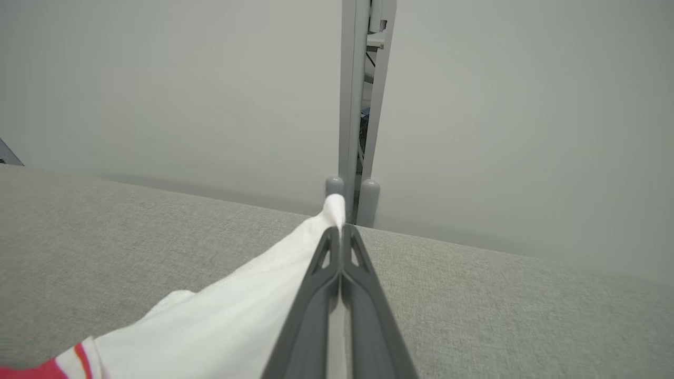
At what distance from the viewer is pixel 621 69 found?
0.307 meters

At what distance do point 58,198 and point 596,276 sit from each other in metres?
0.557

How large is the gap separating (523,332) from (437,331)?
2.49 inches

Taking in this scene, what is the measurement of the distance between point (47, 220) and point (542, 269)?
0.478 metres

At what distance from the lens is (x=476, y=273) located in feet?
0.728

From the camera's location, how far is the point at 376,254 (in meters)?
0.234

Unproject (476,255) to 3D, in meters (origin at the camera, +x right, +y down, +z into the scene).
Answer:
(0.133, 0.043, 0.243)

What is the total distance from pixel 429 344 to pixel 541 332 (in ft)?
0.280

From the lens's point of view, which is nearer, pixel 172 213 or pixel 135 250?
pixel 135 250

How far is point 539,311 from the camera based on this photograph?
7.62 inches

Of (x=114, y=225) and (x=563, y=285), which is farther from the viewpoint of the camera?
(x=114, y=225)

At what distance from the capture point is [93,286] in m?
0.189

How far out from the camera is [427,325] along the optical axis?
180mm

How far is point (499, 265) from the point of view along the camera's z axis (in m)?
0.234

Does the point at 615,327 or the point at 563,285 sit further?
the point at 563,285

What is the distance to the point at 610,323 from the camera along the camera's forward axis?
0.187 meters

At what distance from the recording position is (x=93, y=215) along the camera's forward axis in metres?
0.254

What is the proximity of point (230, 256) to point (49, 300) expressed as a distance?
0.425ft

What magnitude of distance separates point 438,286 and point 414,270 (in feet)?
0.072

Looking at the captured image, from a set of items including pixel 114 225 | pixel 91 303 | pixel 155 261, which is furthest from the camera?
pixel 114 225

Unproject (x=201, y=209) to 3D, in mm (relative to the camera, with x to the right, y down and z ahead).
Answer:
(-140, 0, 270)

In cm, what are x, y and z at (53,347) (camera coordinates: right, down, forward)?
(-18.0, 8.8, 15.5)

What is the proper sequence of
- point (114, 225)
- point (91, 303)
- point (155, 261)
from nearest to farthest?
point (91, 303) < point (155, 261) < point (114, 225)
